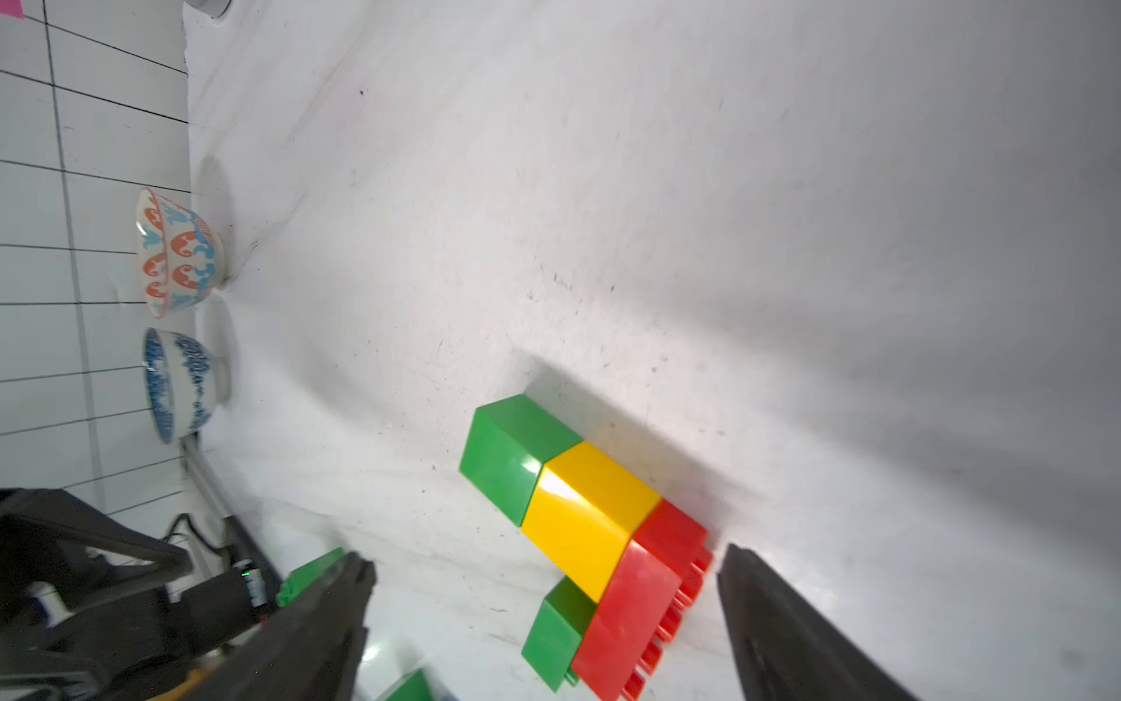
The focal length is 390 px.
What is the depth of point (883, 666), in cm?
11.8
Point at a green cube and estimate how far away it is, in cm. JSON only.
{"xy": [515, 439], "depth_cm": 15.4}
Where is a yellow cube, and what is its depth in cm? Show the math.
Pixel: (589, 505)
Edge pixels: (535, 488), (627, 543)
Span in pixels = sqrt((627 - 535)**2 + (543 - 488)**2) = 107 px
Real span ~ 3.7 cm
Depth = focal length * real span / span in pixels = 390 * 3.7 / 107 = 13.5 cm
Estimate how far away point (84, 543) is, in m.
0.199
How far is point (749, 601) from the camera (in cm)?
8.6
